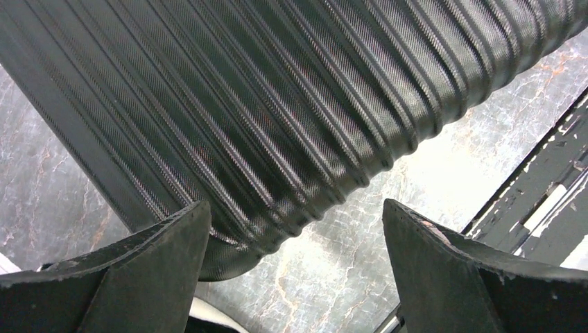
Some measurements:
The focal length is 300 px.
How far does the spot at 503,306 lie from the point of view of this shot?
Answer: around 6.0 centimeters
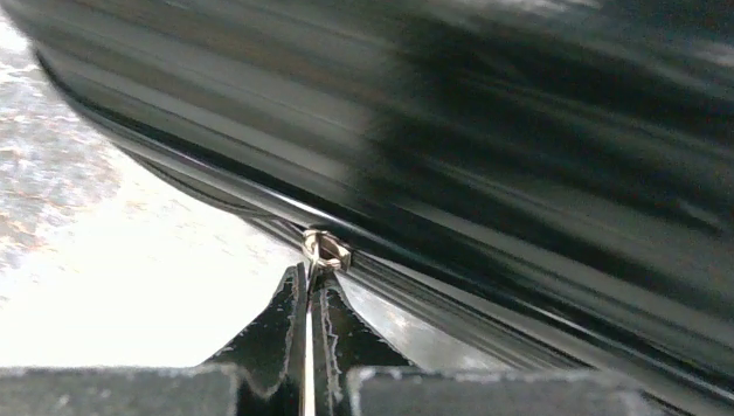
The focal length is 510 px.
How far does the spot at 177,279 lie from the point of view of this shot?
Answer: around 24.2 centimeters
